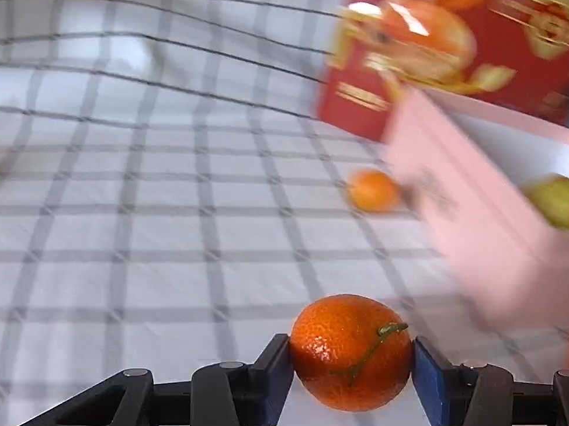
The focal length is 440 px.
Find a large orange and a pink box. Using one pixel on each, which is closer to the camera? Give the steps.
Large orange: pixel (349, 345), depth: about 12.6 cm
Pink box: pixel (465, 156), depth: about 24.9 cm
Depths: 12.6 < 24.9
Closer to the camera: large orange
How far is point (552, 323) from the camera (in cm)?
23.0
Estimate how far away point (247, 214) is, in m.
0.248
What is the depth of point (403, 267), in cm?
24.6
